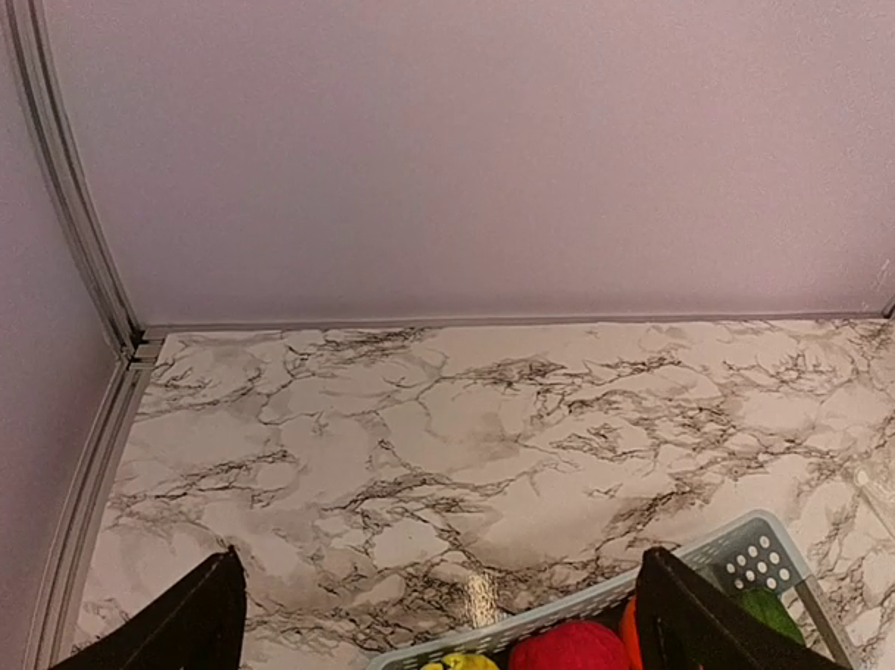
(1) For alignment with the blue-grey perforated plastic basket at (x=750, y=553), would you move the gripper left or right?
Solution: right
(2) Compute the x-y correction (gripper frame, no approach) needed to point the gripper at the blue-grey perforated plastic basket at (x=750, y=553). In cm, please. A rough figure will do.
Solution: 23 right / 19 down
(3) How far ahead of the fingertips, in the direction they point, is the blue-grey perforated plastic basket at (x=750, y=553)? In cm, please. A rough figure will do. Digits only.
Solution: 13
